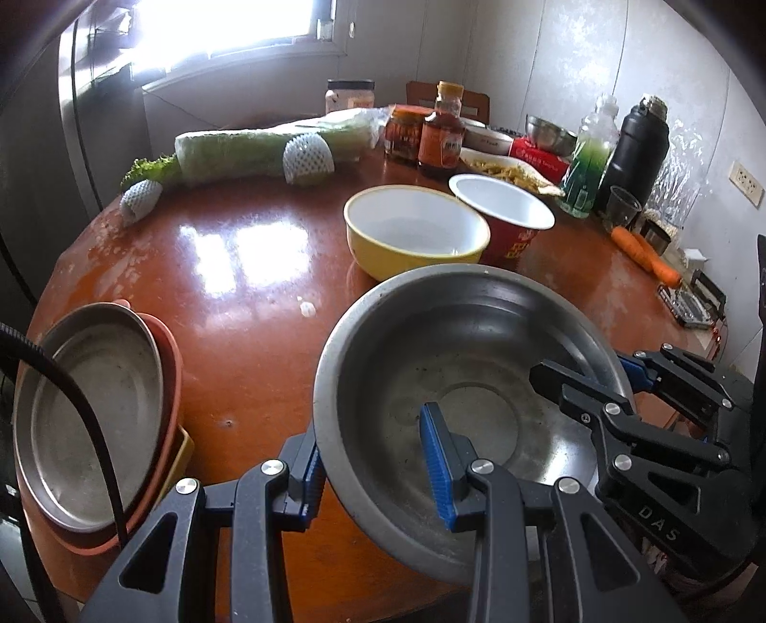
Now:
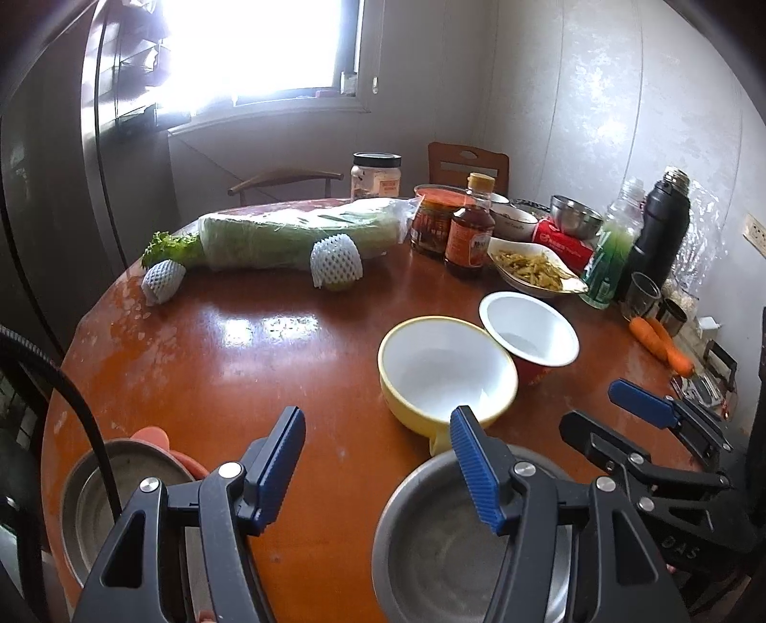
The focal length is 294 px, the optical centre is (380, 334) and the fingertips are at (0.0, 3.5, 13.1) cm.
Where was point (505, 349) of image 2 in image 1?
[476, 210]
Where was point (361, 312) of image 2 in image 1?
[332, 202]
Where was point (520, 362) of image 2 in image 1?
[492, 221]
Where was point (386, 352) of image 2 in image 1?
[352, 209]
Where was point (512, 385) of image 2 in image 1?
[485, 235]
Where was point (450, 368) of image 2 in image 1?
[423, 238]
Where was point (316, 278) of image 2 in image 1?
[288, 173]
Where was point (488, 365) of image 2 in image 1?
[460, 228]
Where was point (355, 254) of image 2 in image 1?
[326, 150]
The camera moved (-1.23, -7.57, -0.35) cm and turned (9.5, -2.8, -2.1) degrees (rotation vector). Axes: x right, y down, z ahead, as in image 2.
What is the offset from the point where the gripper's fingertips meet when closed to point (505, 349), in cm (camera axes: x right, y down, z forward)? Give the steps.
In image 1: (476, 210)
Lens distortion: too large to triangulate
Depth ≈ 23.8 cm
Right of the camera ≈ 10.8 cm
Down from the camera ≈ 1.3 cm
From the fingertips = (right, down, depth) - fingertips = (10.8, 1.3, 23.8) - (0.0, 3.5, 13.1) = (10.8, -2.2, 10.7) cm
Between the fingers? no
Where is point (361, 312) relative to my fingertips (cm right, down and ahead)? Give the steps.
In image 1: (332, 202)
Lens distortion: too large to triangulate
Depth ≈ 33.8 cm
Right of the camera = (x - centre x) × depth / focal length = (361 - 380) × 33.8 / 294 = -2.2 cm
Down from the camera = (y - centre y) × depth / focal length = (312 - 334) × 33.8 / 294 = -2.5 cm
From the fingertips = (right, down, depth) - fingertips = (-2.2, -2.5, 33.8) - (0.0, 3.5, 13.1) = (-2.2, -6.0, 20.7) cm
Between the fingers? no
